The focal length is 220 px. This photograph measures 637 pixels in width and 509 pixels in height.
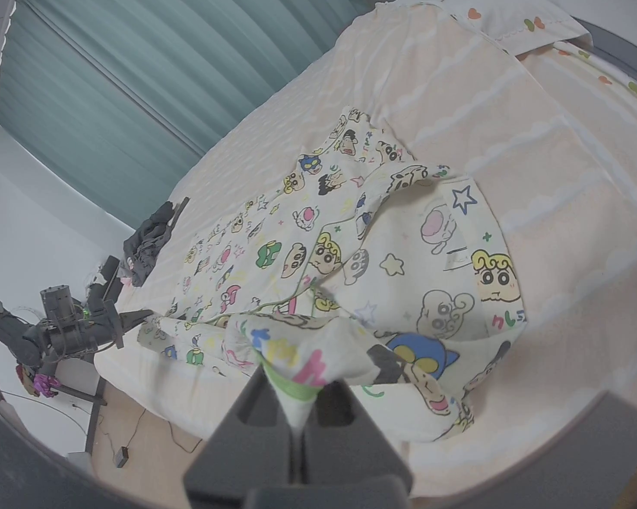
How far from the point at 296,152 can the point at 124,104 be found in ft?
5.81

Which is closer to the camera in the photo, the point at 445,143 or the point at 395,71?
the point at 445,143

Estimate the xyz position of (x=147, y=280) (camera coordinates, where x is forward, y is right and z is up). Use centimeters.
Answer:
(71.6, -65.2, -11.8)

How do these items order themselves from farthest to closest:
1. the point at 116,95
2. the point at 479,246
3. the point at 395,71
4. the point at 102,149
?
the point at 102,149
the point at 116,95
the point at 395,71
the point at 479,246

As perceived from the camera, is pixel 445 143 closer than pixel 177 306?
Yes

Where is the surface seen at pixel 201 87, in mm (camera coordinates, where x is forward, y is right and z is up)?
(1166, -808, 1169)

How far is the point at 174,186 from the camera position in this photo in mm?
1773

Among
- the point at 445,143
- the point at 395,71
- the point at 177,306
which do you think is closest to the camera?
the point at 445,143

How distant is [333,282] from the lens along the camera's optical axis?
0.24m

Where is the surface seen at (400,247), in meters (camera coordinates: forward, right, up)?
(0.198, 0.073, 0.005)

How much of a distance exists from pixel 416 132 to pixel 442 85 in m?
0.09

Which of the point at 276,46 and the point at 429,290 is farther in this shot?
the point at 276,46

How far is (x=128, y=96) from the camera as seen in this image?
1024 mm

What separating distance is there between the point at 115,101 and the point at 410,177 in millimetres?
2089

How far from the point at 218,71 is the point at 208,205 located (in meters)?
1.19

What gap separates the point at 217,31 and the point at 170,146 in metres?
0.98

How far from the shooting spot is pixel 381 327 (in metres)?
0.18

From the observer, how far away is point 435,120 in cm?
24.1

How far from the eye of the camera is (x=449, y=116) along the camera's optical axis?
0.754 ft

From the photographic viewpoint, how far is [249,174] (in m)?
0.58

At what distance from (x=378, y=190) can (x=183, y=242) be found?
0.65 meters

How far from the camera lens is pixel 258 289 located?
306mm

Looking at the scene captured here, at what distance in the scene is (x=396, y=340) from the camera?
0.15 m
